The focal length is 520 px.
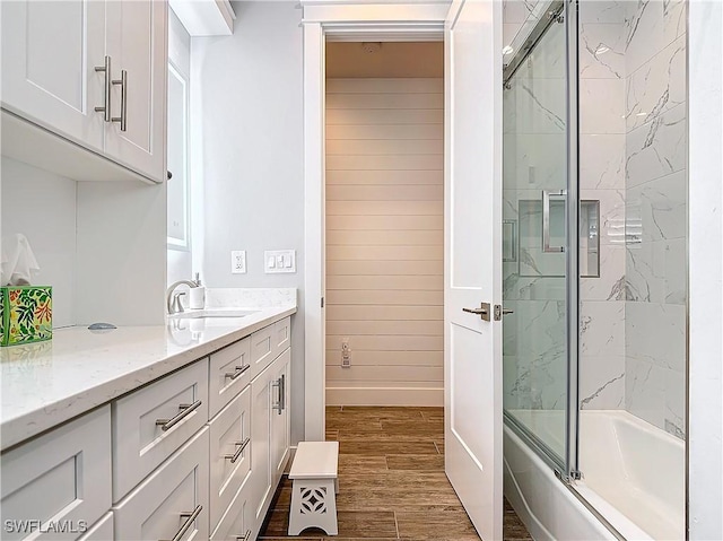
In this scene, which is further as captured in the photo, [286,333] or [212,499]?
[286,333]

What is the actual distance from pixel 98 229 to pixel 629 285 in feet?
7.39

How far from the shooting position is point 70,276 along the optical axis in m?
1.63

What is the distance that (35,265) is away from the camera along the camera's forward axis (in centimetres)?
130

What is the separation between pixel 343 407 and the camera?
4.10 metres

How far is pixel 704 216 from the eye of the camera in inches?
41.8

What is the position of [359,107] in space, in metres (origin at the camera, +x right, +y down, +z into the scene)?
(-0.01, -1.30, 4.17)

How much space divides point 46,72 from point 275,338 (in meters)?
1.37

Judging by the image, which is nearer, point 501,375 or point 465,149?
point 501,375

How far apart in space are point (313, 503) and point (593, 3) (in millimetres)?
2504

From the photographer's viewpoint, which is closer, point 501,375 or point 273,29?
point 501,375

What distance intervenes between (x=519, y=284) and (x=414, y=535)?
3.55ft

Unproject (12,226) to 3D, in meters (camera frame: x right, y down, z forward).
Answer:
(-0.92, -0.12, 1.37)

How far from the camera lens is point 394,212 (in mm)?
4152

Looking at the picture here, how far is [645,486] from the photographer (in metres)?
2.05

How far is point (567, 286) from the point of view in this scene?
1.83m

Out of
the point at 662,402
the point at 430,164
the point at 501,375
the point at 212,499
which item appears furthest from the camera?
the point at 430,164

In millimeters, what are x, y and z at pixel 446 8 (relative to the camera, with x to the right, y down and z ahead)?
(446, -1370, 2725)

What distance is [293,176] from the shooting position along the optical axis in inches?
111

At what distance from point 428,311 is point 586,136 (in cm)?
198

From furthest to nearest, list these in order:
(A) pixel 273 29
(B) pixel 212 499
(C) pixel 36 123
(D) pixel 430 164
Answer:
(D) pixel 430 164, (A) pixel 273 29, (B) pixel 212 499, (C) pixel 36 123

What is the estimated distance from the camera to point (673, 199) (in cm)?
210

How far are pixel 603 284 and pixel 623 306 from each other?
14 cm
